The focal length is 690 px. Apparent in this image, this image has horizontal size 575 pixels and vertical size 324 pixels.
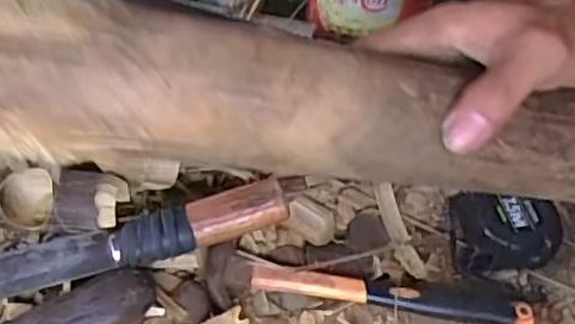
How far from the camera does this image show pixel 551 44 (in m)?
0.324

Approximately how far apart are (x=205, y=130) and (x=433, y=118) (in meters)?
0.108

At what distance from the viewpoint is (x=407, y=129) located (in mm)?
318

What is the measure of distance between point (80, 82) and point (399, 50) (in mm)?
168

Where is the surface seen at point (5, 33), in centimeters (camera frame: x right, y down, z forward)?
(-10.4, -4.7, 24.9)

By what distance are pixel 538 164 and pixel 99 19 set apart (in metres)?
0.225

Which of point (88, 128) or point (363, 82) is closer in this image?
point (88, 128)

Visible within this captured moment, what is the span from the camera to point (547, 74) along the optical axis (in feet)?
1.065

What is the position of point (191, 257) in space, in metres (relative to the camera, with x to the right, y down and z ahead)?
(-0.079, 0.078, 0.551)

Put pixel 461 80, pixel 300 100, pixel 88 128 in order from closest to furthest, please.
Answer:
pixel 88 128 < pixel 300 100 < pixel 461 80

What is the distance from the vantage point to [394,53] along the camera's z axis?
35.3 centimetres

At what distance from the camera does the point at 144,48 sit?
0.272 meters

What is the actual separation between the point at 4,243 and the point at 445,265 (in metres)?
0.380

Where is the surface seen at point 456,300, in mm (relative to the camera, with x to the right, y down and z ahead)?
(135, 112, 561)

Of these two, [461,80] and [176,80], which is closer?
[176,80]

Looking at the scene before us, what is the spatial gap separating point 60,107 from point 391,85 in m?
0.147

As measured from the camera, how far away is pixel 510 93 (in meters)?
0.321

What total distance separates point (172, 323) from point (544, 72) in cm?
33.5

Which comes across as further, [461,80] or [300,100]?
[461,80]

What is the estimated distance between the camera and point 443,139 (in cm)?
32.5

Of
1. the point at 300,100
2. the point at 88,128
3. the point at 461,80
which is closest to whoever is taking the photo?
the point at 88,128

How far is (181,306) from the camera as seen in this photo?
52.3cm

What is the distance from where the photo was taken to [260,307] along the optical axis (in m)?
0.563
